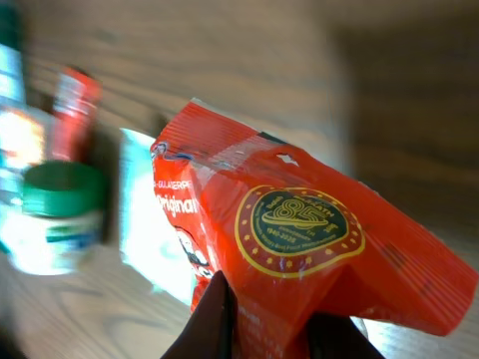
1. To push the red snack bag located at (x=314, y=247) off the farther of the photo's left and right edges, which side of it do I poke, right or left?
right
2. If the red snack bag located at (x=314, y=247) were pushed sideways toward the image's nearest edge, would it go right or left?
right
